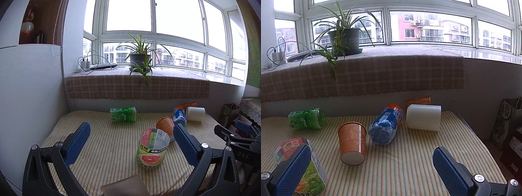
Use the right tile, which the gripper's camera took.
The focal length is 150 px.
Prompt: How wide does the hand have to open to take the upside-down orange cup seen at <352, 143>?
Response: I'd put it at 6.0 centimetres.

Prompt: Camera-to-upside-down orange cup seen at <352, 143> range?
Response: The camera is 30.3 centimetres from the upside-down orange cup seen at <352, 143>.

